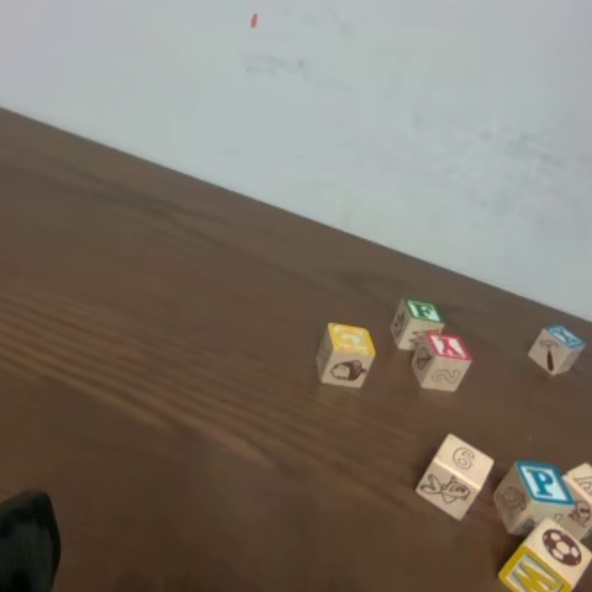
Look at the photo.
**If the pale yellow-faced cube at (345, 355) stays put and the blue-faced cube at (532, 493) is nudged so they separate, which way is the blue-faced cube at (532, 493) nudged, right or left, as the camera sees it?
A: left
B: right**
B

**If the blue-faced cube at (532, 493) tows the pale yellow-faced cube at (345, 355) behind it, which way is the pair heading in the image, left or right?
A: right
B: left**
A

**If a horizontal line swept up the image from its bottom edge, which would it touch first, the blue-faced cube at (532, 493) or the pale yellow-faced cube at (345, 355)?
A: the pale yellow-faced cube
B: the blue-faced cube**
B

**If you scatter-plot the objects' pixel coordinates on matplotlib's default y-up axes without inverting them, which of the pale yellow-faced cube at (345, 355) or the blue-faced cube at (532, 493) is plotted higher?
A: the pale yellow-faced cube
B: the blue-faced cube**
B

